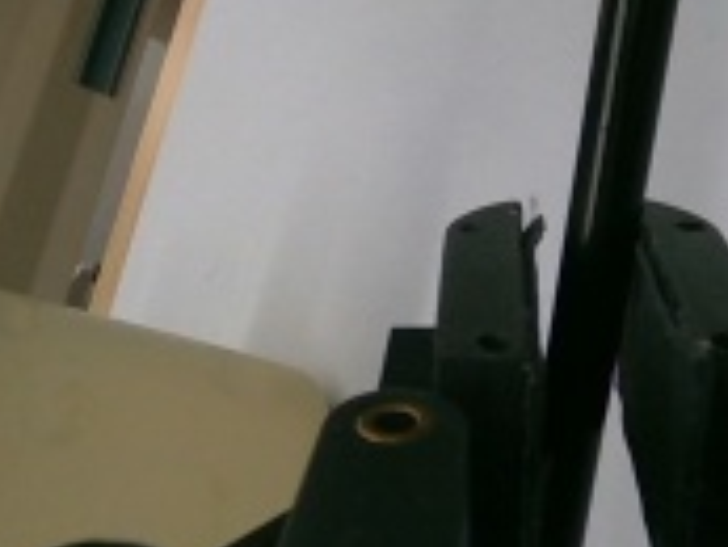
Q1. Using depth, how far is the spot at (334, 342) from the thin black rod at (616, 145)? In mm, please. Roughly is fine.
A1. roughly 198mm

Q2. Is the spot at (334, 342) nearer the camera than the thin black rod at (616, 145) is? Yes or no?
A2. No

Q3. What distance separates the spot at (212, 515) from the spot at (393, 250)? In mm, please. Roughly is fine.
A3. Roughly 85mm.

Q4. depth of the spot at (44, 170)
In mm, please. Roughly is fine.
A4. It's about 1466mm away.

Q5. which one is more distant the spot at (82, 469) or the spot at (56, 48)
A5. The spot at (56, 48), I'd say.

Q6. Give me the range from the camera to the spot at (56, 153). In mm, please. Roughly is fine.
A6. About 1478mm from the camera.

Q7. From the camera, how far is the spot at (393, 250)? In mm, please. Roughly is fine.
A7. Its depth is about 261mm.

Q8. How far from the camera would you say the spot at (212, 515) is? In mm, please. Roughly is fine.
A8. The spot at (212, 515) sits about 226mm away.

